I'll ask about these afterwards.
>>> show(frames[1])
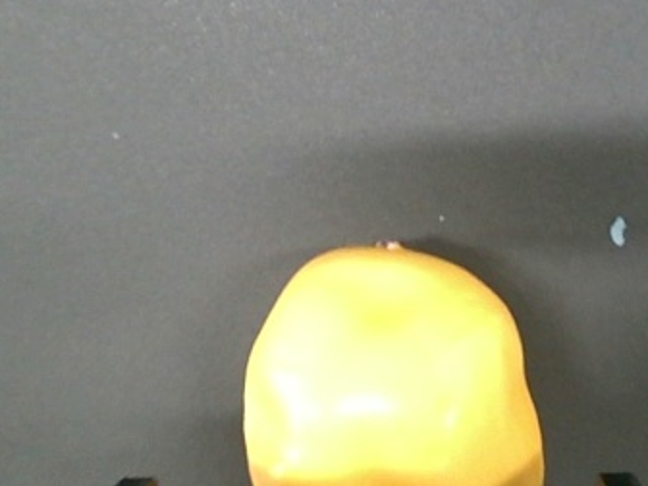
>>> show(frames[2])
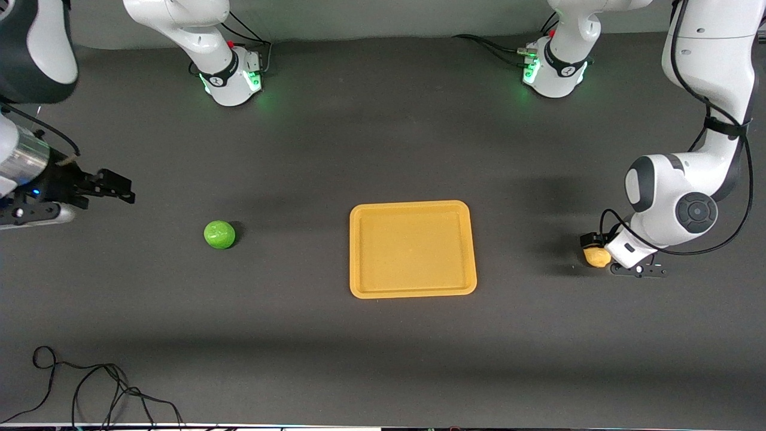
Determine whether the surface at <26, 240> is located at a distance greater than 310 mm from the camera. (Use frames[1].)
no

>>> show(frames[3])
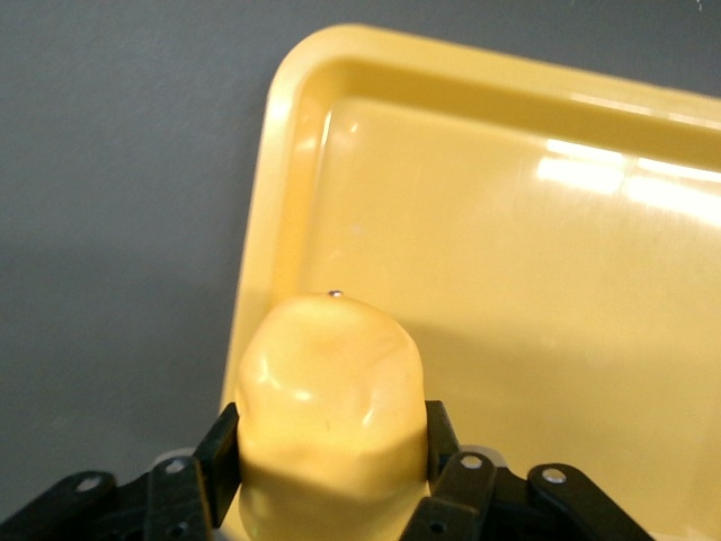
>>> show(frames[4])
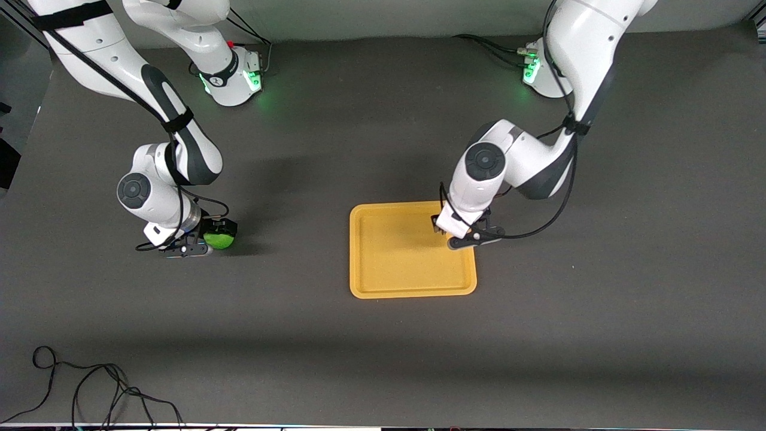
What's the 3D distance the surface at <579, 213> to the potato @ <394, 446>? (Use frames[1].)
73 mm

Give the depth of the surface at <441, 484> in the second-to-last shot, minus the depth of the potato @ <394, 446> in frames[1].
-38 mm

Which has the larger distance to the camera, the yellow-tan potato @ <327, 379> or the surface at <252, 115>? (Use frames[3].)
the surface at <252, 115>

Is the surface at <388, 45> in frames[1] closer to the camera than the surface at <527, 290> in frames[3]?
yes

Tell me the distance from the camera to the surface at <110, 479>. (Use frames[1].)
212 mm

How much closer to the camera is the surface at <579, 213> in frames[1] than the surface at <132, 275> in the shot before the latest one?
62 mm

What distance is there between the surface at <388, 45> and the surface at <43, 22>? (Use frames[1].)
81 mm

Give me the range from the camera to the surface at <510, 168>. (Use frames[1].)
173 mm

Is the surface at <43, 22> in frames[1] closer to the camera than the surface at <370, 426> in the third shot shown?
no

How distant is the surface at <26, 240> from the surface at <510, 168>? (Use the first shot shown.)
122 mm

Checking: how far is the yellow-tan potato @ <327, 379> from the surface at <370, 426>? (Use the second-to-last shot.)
18 mm

